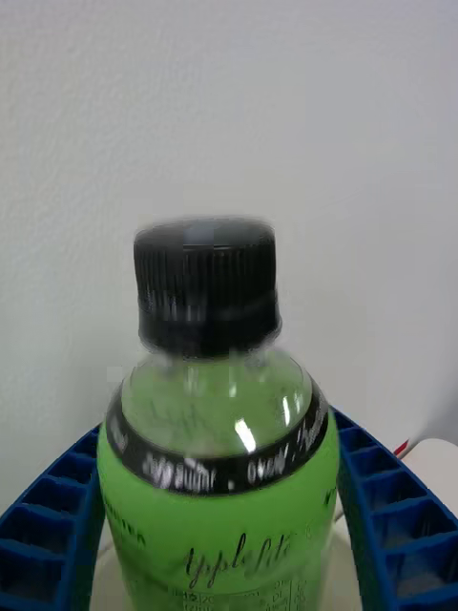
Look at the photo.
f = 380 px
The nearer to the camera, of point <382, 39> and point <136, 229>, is point <136, 229>.
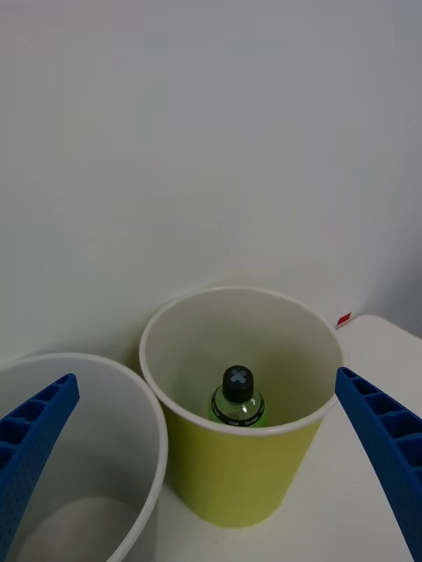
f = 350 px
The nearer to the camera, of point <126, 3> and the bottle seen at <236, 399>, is point <126, 3>.
